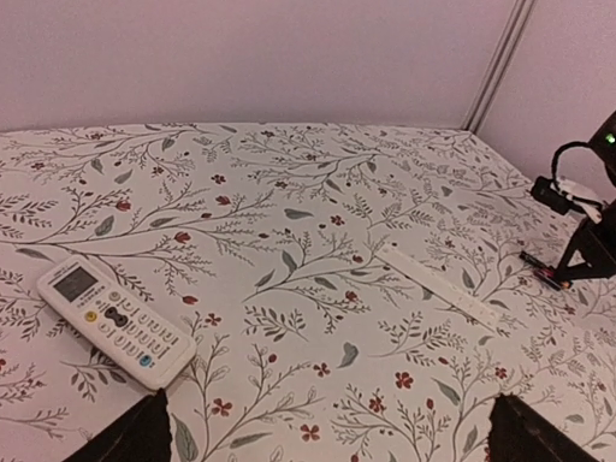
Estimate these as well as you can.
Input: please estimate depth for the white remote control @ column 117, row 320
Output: 0.259 m, roughly.
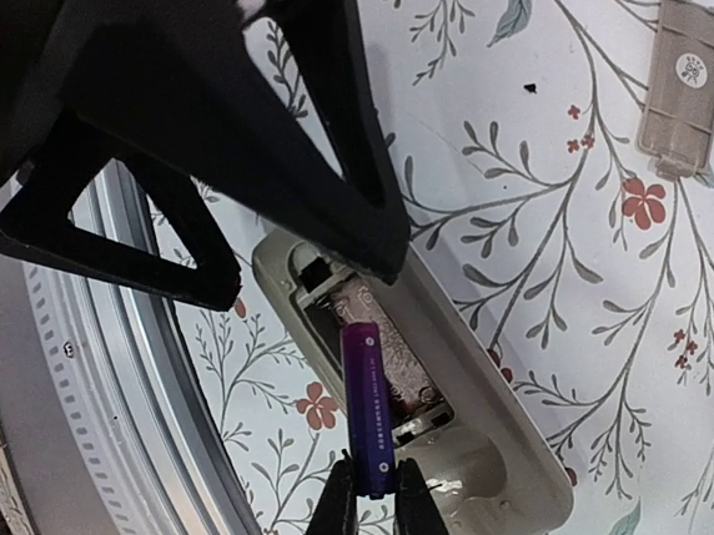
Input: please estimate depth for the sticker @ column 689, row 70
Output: 0.091 m, roughly.
